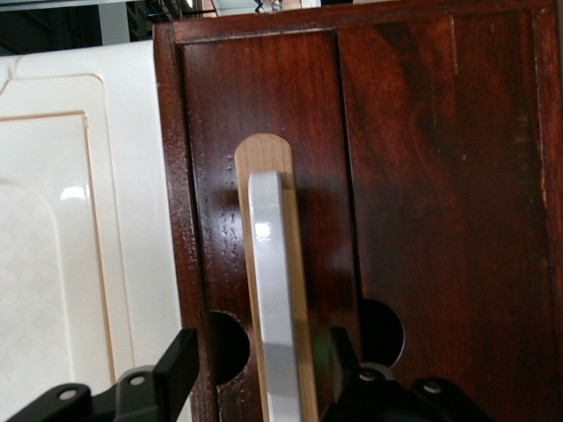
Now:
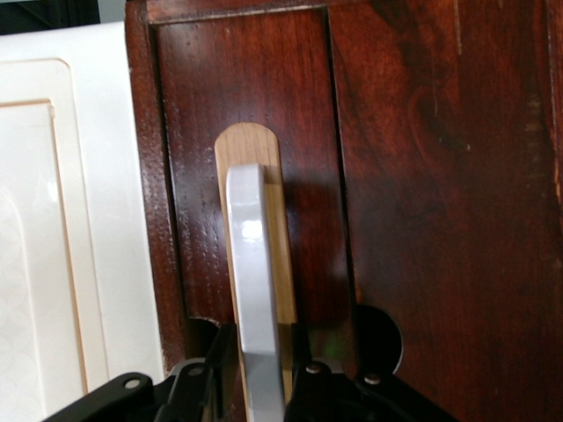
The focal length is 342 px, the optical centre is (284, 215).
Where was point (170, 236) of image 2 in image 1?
[192, 236]
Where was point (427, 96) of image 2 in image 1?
[427, 110]
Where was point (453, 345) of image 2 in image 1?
[450, 337]
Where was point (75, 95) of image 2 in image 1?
[107, 107]
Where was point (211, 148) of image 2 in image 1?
[231, 156]
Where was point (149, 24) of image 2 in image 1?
[176, 43]
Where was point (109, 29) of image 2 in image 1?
[139, 47]
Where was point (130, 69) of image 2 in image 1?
[158, 84]
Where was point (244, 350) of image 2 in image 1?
[263, 339]
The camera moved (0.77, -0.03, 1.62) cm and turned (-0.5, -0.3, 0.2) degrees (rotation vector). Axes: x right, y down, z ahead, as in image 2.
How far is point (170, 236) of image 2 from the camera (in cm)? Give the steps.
Same point in image 1: (192, 236)
Lens distortion: small
Corrected for the turn = (192, 236) rotated by (0.5, 0.3, -0.2) degrees = (194, 233)
Disparity in x = 194 − 170 = 24 px
Pixels from centre = 194 − 284 = -90 px
Depth = (focal length × move right − pixels from centre × move ahead) / disparity = (342 × 0.77 − (-90) × 1.62) / 24 = (263.34 − (-145.8)) / 24 = 409.14 / 24 = 17.0 cm
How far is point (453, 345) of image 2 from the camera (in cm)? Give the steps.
Same point in image 1: (450, 337)
Lens distortion: small
Corrected for the turn = (450, 337) rotated by (0.5, 0.3, -0.2) degrees = (452, 333)
Disparity in y = 333 − 345 = -12 px
Pixels from centre = 333 − 215 = 118 px
Depth = (focal length × move down − pixels from centre × move ahead) / disparity = (342 × (-0.03) − 118 × 1.62) / (-12) = (-10.26 − 191.16) / (-12) = -201.42 / (-12) = 16.8 cm
